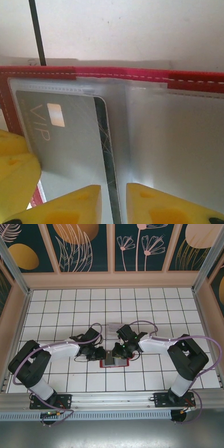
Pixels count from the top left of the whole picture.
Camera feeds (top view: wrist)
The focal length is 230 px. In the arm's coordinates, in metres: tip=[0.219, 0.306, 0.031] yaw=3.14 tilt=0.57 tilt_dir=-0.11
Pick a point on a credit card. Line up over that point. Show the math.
Credit card: at (69, 138)
Spot straight below the gripper: (126, 181)
Gap right in the image ≈ -0.029 m
Gap up in the image ≈ 0.016 m
Image right, in the arm's axes = (cos(yaw), sin(yaw)) = (cos(3.14), sin(3.14)) = (-1.000, 0.002)
Image up, in the arm's axes = (-sin(yaw), cos(yaw)) = (-0.002, -1.000)
Move = gap right × image right + gap up × image up = -0.029 × (-1.000, 0.002) + 0.016 × (-0.002, -1.000) = (0.029, -0.016) m
Goal = tip + move = (0.219, 0.306) + (0.029, -0.016) = (0.248, 0.290) m
Distance to move = √(0.029² + (-0.016)²) = 0.033 m
Lined up to begin with (within 0.02 m)? 0.033 ≥ 0.02, so no
